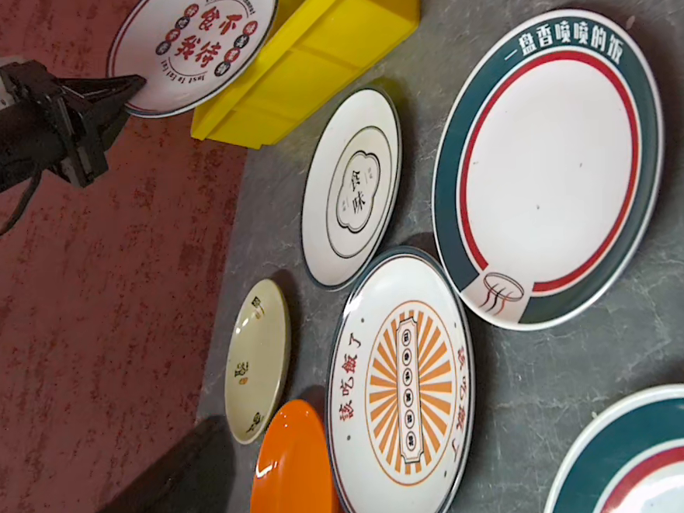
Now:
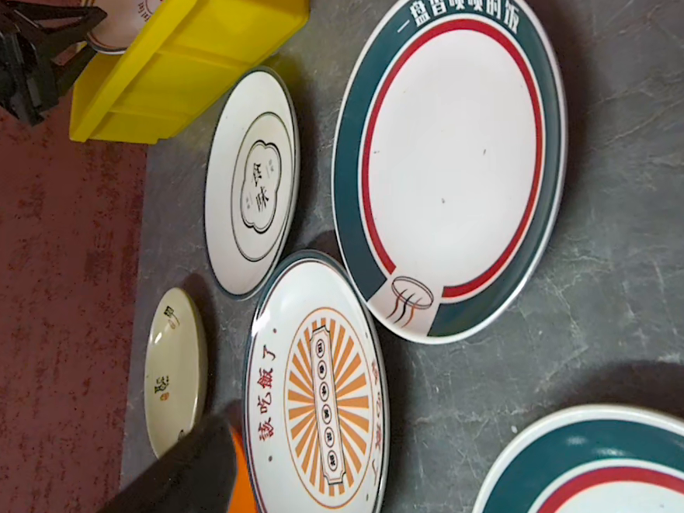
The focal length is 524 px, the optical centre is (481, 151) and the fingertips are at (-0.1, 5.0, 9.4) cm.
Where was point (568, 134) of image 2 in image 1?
[664, 152]
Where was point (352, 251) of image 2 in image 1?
[448, 248]
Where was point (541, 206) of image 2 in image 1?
[634, 214]
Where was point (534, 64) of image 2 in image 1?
[634, 91]
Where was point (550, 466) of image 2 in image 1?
[631, 443]
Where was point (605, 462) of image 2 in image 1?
out of view
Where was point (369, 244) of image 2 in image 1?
[464, 243]
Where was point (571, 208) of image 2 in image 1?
[660, 216]
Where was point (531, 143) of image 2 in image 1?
[627, 158]
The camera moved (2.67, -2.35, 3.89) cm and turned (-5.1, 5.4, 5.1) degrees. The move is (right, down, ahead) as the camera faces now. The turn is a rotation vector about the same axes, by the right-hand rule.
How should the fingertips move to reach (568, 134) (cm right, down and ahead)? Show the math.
In image 1: (664, 152)
Lens distortion: small
Without the rotation = (664, 152) rotated by (5.1, -5.4, -5.1) degrees = (608, 92)
Shift in y = 92 - 134 = -42 px
Pixels from centre = 92 - 151 = -59 px
Depth = (focal length * move down - pixels from centre * move ahead) / shift = (524 * (-2.35) - (-59) * 3.89) / (-42) = (-1231.4 - (-229.51)) / (-42) = -1001.89 / (-42) = 23.9 cm
Right of the camera = (x - centre x) * depth / focal length = (568 - 481) * 23.9 / 524 = 4.0 cm
Down from the camera = (y - centre y) * depth / focal length = (134 - 151) * 23.9 / 524 = -0.8 cm
From the fingertips = (right, down, depth) - fingertips = (4.0, -0.8, 23.9) - (-0.1, 5.0, 9.4) = (4.1, -5.8, 14.5) cm
Between the fingers? no
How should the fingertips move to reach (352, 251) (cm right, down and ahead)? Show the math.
In image 1: (448, 248)
Lens distortion: small
Without the rotation = (448, 248) rotated by (5.1, -5.4, -5.1) degrees = (405, 206)
Shift in x = 405 - 352 = 53 px
Pixels from centre = 405 - 481 = -76 px
Depth = (focal length * move right - pixels from centre * move ahead) / shift = (524 * 2.67 - (-76) * 3.89) / 53 = (1399.08 - (-295.64)) / 53 = 1694.72 / 53 = 32.0 cm
Right of the camera ~ -7.9 cm
Down from the camera ~ 5.8 cm
From the fingertips = (right, down, depth) - fingertips = (-7.9, 5.8, 32.0) - (-0.1, 5.0, 9.4) = (-7.8, 0.8, 22.6) cm
Between the fingers? no
